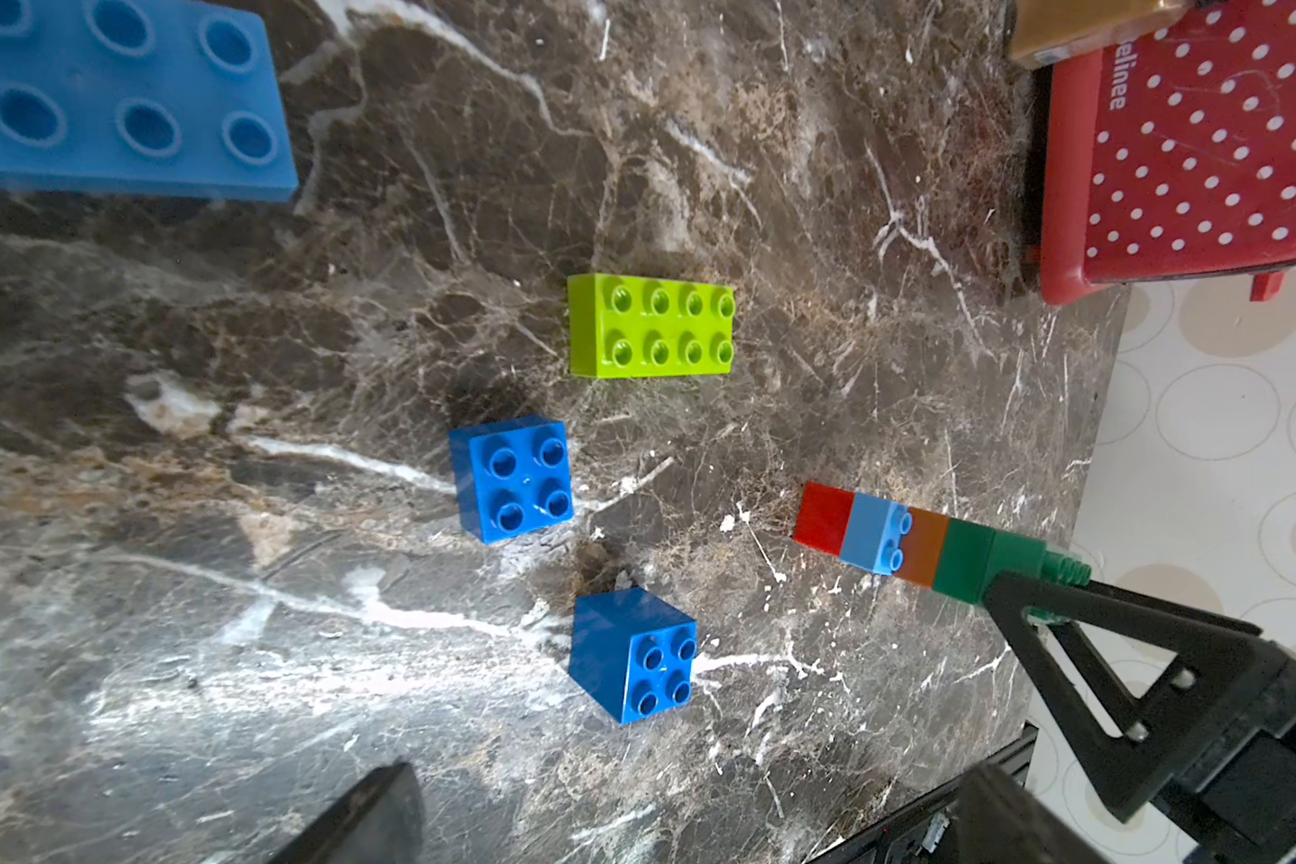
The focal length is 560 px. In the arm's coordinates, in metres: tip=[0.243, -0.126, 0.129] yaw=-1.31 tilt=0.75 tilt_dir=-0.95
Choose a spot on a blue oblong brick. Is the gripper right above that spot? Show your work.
Blue oblong brick: pixel (82, 85)
Where the gripper would land: (442, 577)
Error right in the picture ≈ -0.062 m
Error up in the picture ≈ 0.114 m
Picture right, in the arm's axes = (cos(yaw), sin(yaw)) = (cos(-1.31), sin(-1.31)) = (0.258, -0.966)
Picture up, in the arm's axes = (-sin(yaw), cos(yaw)) = (0.966, 0.258)
Move = error right * picture right + error up * picture up = -0.062 * (0.258, -0.966) + 0.114 * (0.966, 0.258) = (0.094, 0.089) m
New position = tip + move = (0.243, -0.126) + (0.094, 0.089) = (0.337, -0.037) m
Length of the move = sqrt(0.094^2 + 0.089^2) = 0.129 m
Lined up (within 0.02 m)? 0.129 >= 0.02, so no
